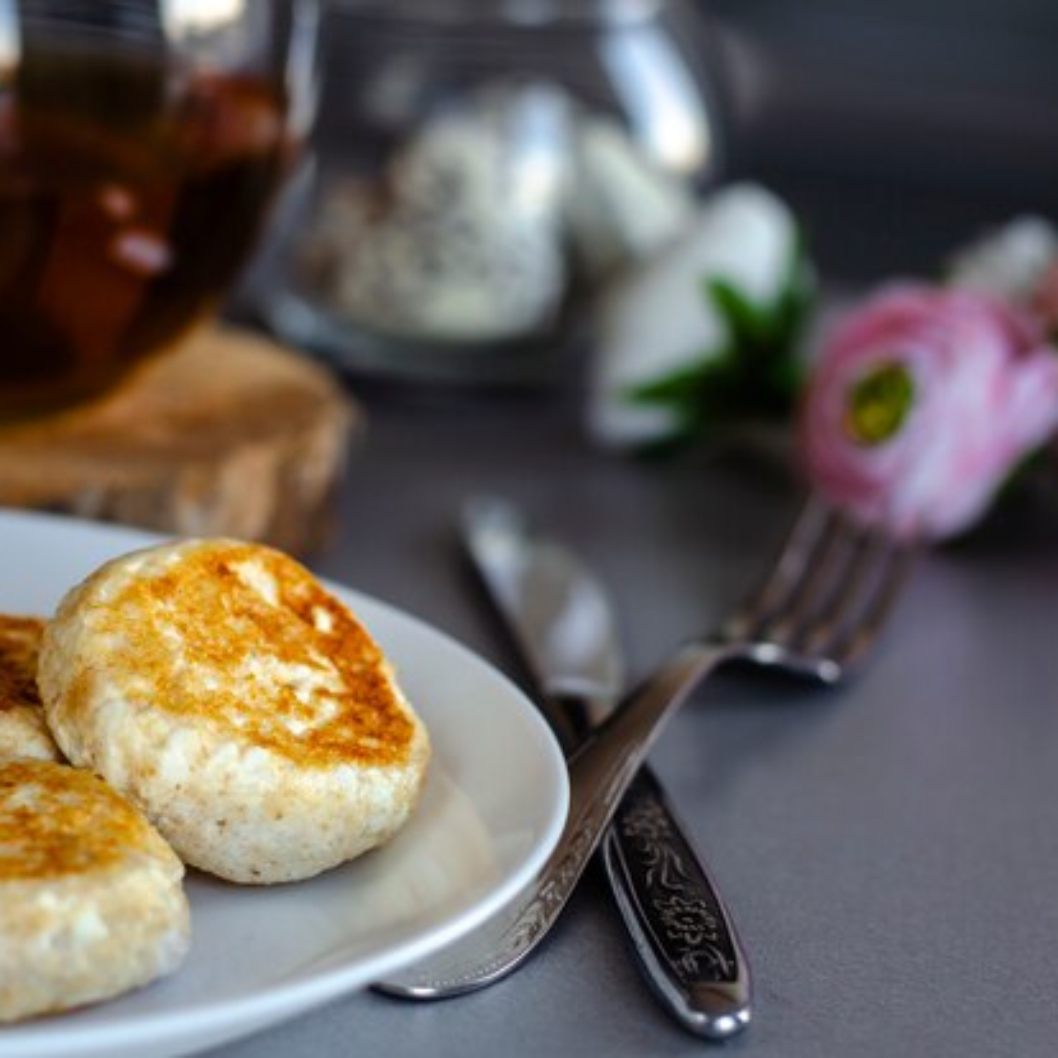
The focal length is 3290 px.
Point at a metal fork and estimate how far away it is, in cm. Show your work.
Location: (762, 629)
Edges: (435, 982), (875, 532)
Apparent size = sqrt((875 - 435)^2 + (982 - 532)^2) = 629 px
Physical size: about 12.2 cm
Distance from the camera = focal length * physical size / apparent size = 3290 * 12.2 / 629 = 63.8 cm
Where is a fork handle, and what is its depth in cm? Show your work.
Location: (578, 834)
Edges: (445, 997), (706, 645)
Apparent size = sqrt((706 - 445)^2 + (997 - 645)^2) = 438 px
Physical size: about 6.9 cm
Distance from the camera = focal length * physical size / apparent size = 3290 * 6.9 / 438 = 51.8 cm
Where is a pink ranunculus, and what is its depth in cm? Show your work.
Location: (928, 407)
Edges: (816, 486), (1036, 328)
Apparent size = sqrt((1036 - 816)^2 + (486 - 328)^2) = 271 px
Physical size: about 5.7 cm
Distance from the camera = focal length * physical size / apparent size = 3290 * 5.7 / 271 = 69.2 cm
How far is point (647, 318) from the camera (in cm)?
74.6
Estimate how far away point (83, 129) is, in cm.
63.7
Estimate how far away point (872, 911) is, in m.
0.521
